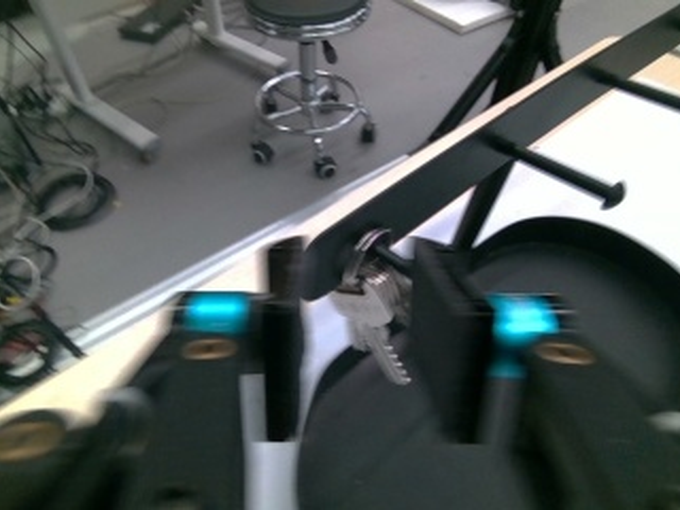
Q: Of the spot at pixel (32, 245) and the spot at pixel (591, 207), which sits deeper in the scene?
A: Of the spot at pixel (32, 245) and the spot at pixel (591, 207), the one sitting further away is the spot at pixel (32, 245).
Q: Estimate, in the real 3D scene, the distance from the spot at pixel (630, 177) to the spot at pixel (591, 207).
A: The spot at pixel (591, 207) lies at a distance from the spot at pixel (630, 177) of about 6.1 cm.
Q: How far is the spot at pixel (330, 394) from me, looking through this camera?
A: The picture puts the spot at pixel (330, 394) at a depth of 28.4 cm.
